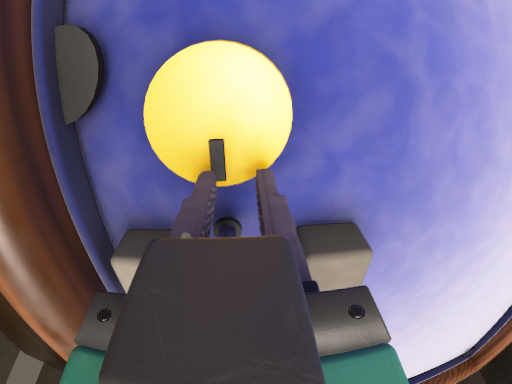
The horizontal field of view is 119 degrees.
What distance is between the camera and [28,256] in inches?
5.18

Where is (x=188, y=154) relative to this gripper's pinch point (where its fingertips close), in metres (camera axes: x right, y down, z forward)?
(-0.032, -0.018, -0.007)

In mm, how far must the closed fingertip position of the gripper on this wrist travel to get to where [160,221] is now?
118

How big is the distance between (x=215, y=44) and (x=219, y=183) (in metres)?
0.10

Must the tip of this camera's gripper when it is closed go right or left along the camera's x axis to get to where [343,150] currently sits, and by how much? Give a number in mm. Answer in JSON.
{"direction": "right", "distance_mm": 93}

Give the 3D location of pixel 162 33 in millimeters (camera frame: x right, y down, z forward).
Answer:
(-74, -125, 158)

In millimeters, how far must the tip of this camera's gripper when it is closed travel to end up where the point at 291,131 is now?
71

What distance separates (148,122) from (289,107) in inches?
3.71

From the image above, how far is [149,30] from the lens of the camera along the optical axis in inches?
6.11

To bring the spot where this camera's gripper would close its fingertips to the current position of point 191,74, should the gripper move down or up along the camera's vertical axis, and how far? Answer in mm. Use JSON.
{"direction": "up", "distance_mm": 64}

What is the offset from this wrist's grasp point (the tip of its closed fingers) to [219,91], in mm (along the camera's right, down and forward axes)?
(-9, -54, -26)

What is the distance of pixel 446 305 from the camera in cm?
38.5

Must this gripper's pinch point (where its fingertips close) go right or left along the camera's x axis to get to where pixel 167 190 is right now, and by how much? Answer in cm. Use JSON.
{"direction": "left", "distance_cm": 7.0}

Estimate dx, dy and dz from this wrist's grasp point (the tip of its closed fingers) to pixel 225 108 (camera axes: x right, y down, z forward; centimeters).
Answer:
(-0.6, -4.5, -2.0)

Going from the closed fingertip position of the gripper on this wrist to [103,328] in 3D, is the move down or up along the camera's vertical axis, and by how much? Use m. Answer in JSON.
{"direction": "down", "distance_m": 0.043}

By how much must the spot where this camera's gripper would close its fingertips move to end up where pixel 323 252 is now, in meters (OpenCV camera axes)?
(0.073, 0.061, 0.039)

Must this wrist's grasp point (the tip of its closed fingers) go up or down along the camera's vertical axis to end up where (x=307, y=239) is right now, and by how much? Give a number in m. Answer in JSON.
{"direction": "down", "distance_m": 0.052}

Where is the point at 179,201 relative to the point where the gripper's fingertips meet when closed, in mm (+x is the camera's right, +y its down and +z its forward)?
(-60, 17, 62)

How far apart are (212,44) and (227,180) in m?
0.09

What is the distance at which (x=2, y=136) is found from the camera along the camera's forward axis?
0.339 ft
